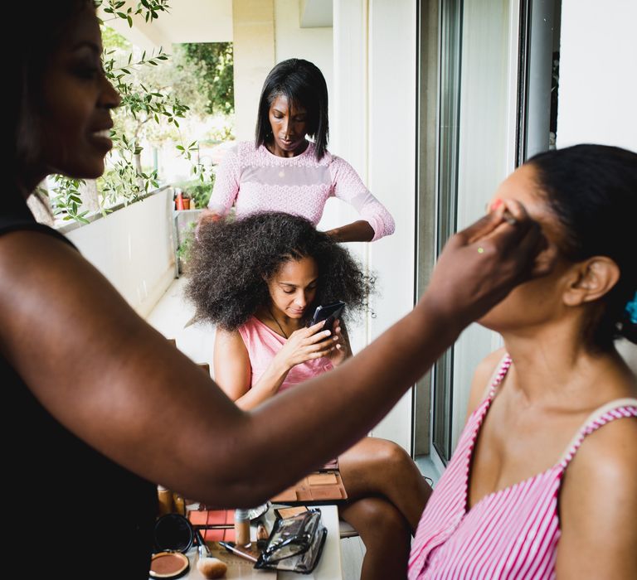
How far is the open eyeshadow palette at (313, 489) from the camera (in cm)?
222.3
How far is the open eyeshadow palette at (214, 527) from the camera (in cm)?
197.9
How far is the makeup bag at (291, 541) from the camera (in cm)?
180.6
